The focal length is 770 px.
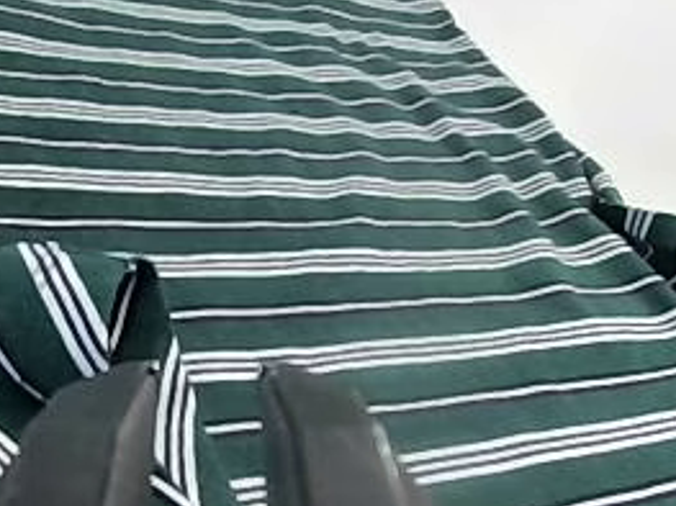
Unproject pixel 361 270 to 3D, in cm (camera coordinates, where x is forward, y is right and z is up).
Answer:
(25.0, 0.7, -0.6)

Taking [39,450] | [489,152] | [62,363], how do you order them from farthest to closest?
[489,152], [62,363], [39,450]

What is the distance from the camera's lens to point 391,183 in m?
0.297

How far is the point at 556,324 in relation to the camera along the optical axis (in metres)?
0.270

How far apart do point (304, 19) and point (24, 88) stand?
15.5 cm

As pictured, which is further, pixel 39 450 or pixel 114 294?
pixel 114 294

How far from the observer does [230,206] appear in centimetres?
24.7

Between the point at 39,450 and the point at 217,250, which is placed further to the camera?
the point at 217,250

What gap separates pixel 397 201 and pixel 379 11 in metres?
0.152

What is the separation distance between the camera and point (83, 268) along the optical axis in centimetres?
17.3

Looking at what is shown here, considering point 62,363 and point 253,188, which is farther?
point 253,188

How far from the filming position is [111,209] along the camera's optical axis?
0.732ft

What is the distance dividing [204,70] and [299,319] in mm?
126

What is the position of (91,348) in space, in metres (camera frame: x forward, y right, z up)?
(0.163, -0.054, -0.021)

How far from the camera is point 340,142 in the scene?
304 mm

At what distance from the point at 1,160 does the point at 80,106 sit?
4.4cm

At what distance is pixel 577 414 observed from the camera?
0.241 meters

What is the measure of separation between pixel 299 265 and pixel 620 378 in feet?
0.351

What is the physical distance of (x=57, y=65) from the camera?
0.863ft

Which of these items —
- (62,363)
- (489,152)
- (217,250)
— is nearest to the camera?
(62,363)

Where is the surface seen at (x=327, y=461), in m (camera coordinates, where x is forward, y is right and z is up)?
(0.072, -0.001, -0.019)

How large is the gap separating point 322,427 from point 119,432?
0.79 inches

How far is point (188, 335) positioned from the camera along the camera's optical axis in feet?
0.656
